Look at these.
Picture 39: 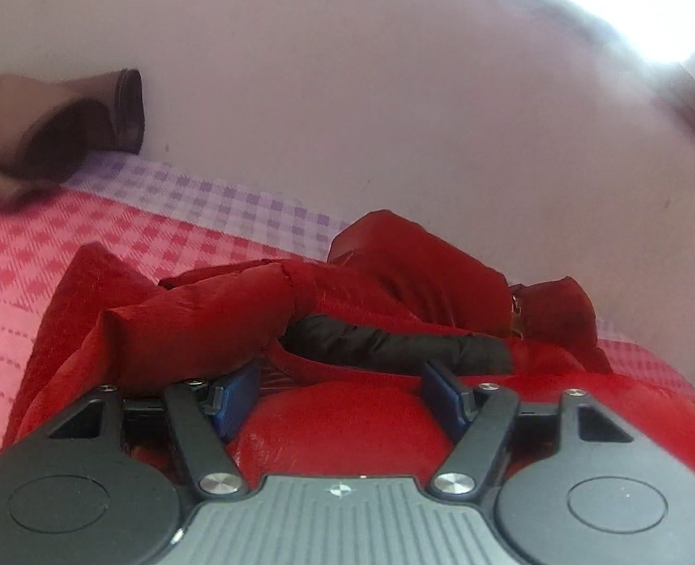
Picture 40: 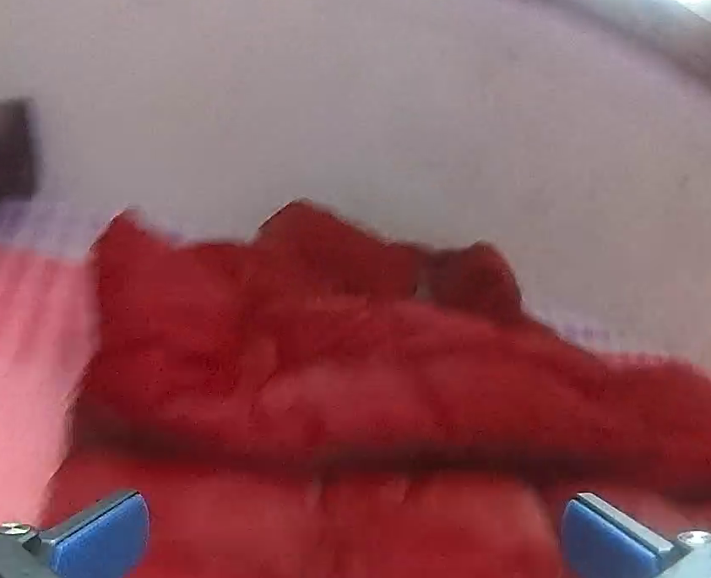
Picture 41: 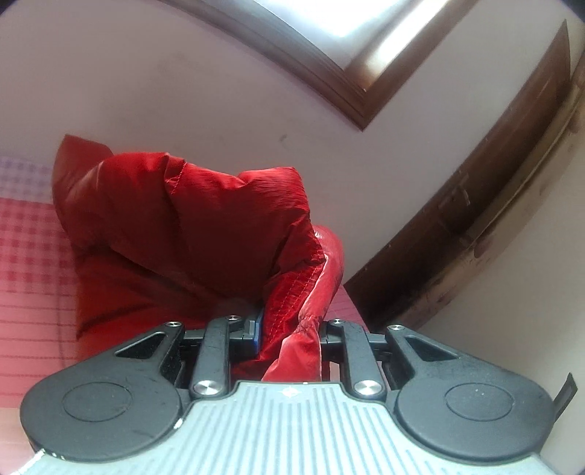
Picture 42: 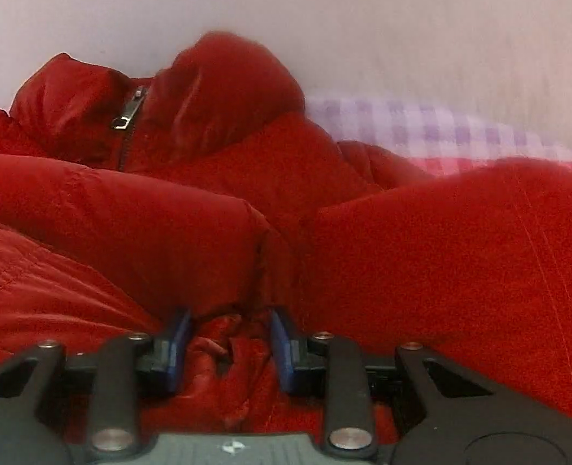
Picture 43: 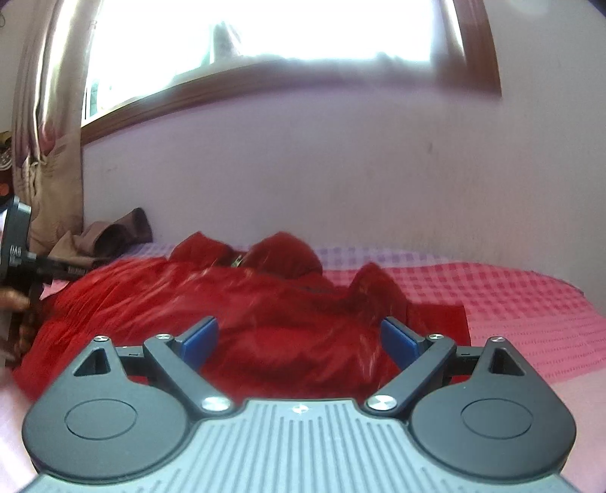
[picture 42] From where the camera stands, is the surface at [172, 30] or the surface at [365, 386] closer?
surface at [365, 386]
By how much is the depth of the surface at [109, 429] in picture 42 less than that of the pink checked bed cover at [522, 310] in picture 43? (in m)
0.272
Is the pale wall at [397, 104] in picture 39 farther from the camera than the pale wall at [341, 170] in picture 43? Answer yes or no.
No.
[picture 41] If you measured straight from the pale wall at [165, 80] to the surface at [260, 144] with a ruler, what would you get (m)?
0.214
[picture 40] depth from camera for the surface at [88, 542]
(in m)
0.102
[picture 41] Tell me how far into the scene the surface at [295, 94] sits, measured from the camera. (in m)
0.436
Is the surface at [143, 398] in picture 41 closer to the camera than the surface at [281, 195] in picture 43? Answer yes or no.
Yes.
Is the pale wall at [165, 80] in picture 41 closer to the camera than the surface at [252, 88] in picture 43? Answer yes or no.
Yes.
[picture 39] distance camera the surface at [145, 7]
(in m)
0.312
